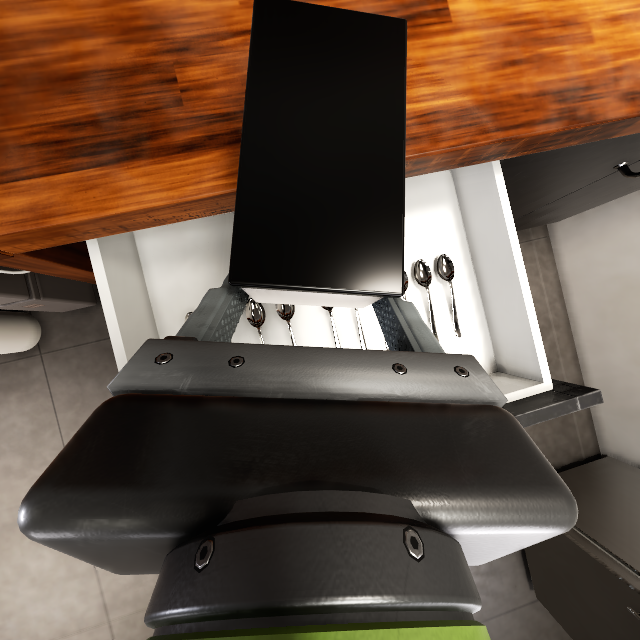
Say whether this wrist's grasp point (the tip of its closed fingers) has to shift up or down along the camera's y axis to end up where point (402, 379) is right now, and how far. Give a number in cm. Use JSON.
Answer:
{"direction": "down", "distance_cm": 4.1}

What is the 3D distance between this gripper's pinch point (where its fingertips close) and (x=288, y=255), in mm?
49

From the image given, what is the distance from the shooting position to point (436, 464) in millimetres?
51

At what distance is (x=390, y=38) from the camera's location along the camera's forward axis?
5.18 inches

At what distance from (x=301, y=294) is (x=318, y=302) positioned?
0.083ft

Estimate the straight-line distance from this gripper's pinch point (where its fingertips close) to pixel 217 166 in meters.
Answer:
0.157

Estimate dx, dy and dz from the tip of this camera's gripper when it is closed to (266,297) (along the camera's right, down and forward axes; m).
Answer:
(-0.028, 0.009, -0.016)

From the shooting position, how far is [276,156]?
0.390ft

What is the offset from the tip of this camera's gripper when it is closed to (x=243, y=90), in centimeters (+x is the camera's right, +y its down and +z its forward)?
(-6.6, -19.0, 5.7)

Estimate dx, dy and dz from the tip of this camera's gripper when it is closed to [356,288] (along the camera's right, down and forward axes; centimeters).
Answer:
(2.3, 0.8, -4.6)

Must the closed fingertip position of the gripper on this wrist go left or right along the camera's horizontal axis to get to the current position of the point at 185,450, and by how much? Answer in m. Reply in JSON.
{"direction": "left", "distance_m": 0.023}

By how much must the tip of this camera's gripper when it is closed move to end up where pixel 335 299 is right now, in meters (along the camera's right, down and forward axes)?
(0.014, 0.011, -0.019)

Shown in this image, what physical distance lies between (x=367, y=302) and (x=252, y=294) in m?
0.070

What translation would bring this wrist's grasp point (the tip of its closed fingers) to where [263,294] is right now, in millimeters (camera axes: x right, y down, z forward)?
(-28, 8, -25)

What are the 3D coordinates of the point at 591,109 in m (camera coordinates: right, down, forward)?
(0.291, -0.225, 0.252)

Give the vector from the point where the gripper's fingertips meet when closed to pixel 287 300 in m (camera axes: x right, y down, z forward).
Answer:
(-0.016, 0.011, -0.009)

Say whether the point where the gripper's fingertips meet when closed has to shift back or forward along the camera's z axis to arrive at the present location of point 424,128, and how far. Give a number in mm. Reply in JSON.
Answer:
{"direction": "forward", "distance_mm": 72}

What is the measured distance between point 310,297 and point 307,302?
0.058 ft

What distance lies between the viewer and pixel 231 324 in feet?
0.400

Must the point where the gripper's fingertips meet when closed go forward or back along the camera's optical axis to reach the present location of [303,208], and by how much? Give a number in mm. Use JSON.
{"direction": "back", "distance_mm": 45}
